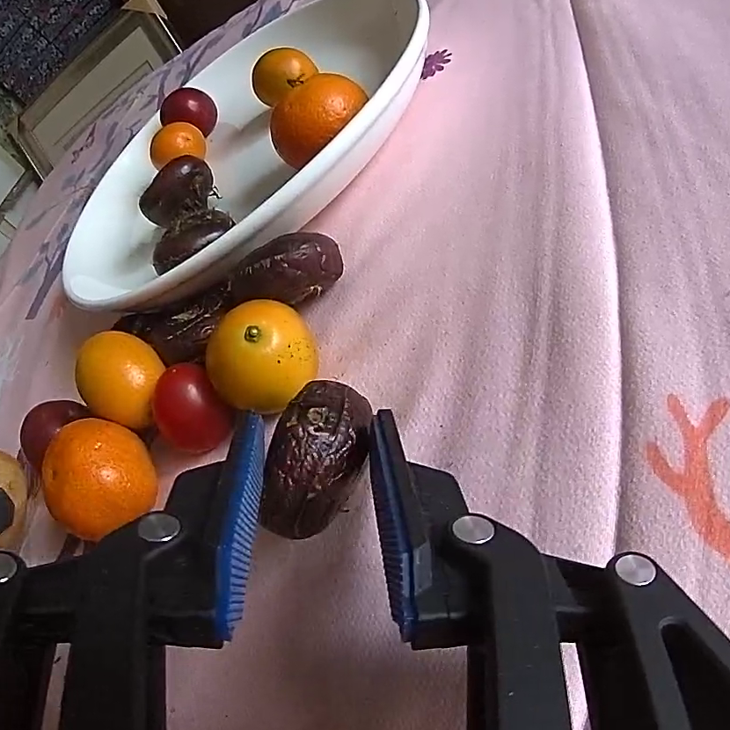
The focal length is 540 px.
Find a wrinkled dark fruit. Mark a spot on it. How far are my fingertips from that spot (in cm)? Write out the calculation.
Where the fingertips would meet: pixel (322, 439), depth ≈ 12.9 cm
Wrinkled dark fruit: pixel (314, 470), depth ≈ 12.1 cm
Ahead = object depth - fingertip depth = 12.1 - 12.9 = -0.8 cm
Right of the fingertips ≈ -0.2 cm
Down from the fingertips ≈ 0.5 cm
Straight-line distance = √(ahead² + right² + down²) = √((-0.8)² + (-0.2)² + 0.5²) = 1.0 cm
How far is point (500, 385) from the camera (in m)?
0.134
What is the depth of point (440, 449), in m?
0.133
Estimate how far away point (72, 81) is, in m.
1.273
